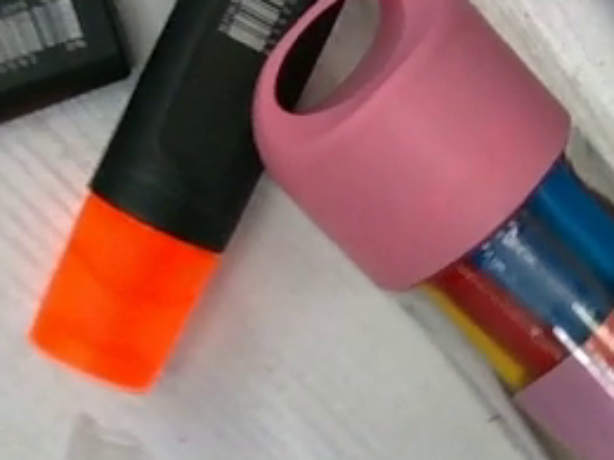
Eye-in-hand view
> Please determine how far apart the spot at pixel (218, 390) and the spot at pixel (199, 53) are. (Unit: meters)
0.070
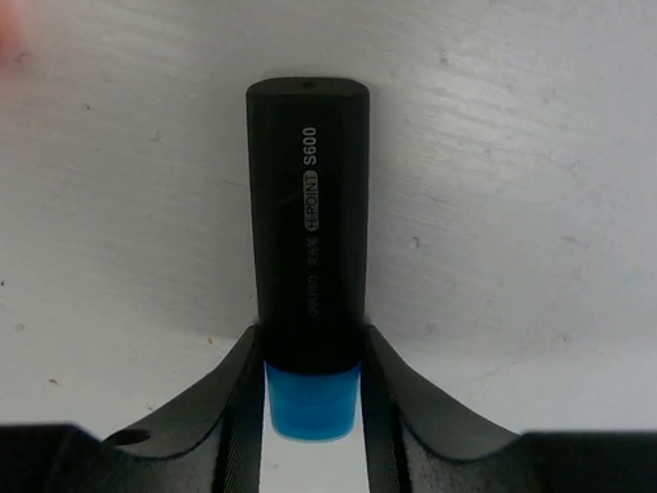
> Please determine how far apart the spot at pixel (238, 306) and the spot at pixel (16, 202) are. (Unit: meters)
0.060
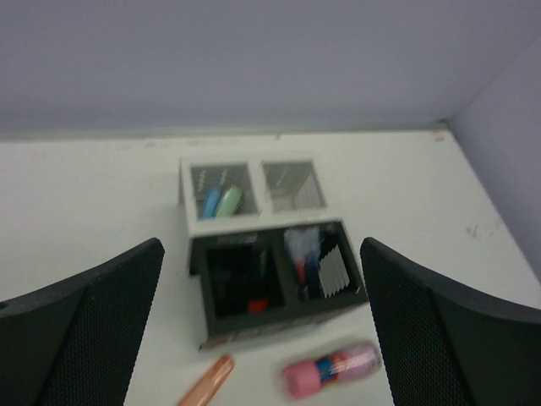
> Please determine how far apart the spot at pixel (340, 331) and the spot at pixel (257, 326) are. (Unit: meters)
0.200
